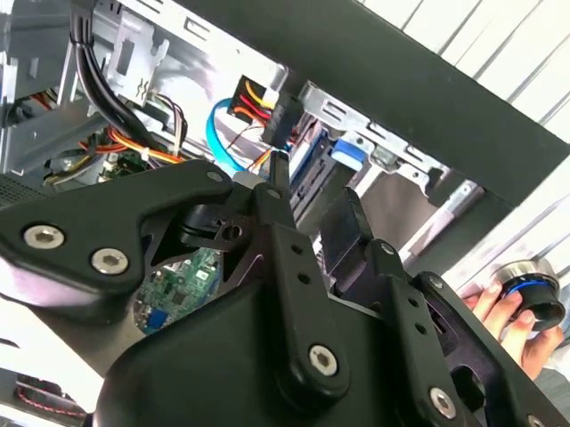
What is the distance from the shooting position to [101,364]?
0.062 metres

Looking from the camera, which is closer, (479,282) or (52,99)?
(52,99)

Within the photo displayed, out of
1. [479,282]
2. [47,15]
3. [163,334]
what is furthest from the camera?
[479,282]

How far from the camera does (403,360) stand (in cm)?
7.5

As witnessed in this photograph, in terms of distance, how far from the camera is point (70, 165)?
0.362 meters

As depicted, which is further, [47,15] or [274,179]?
[47,15]

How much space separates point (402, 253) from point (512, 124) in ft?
0.279

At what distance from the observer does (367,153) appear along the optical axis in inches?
7.18

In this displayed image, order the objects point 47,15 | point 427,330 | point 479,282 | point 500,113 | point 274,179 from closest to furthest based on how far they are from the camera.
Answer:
point 427,330 → point 274,179 → point 500,113 → point 47,15 → point 479,282

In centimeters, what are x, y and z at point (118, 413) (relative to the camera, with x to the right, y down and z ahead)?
(-2.4, 3.0, 5.1)

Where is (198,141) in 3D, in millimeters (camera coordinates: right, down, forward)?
(-87, -70, 357)

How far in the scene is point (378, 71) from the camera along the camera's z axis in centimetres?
14.9

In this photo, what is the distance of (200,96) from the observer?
33.4cm

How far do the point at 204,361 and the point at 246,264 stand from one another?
4.0cm

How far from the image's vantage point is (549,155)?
15.9cm

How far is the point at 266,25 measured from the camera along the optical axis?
144 millimetres

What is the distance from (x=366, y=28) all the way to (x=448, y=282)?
1.187ft

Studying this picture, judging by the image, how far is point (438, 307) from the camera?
0.368 ft

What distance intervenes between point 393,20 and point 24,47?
0.281 m

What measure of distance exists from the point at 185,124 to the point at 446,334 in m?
0.254

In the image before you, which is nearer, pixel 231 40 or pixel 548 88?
pixel 231 40

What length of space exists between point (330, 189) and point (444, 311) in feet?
0.338

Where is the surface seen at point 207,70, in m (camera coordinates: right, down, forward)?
(-0.070, -0.128, 0.320)
